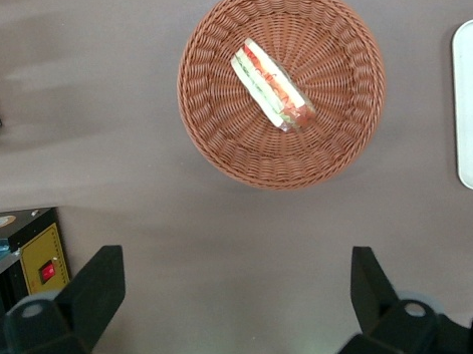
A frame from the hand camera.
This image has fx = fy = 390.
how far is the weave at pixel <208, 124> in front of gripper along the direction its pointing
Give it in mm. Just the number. 429
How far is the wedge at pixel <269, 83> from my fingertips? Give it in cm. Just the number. 35.9
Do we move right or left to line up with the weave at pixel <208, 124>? left
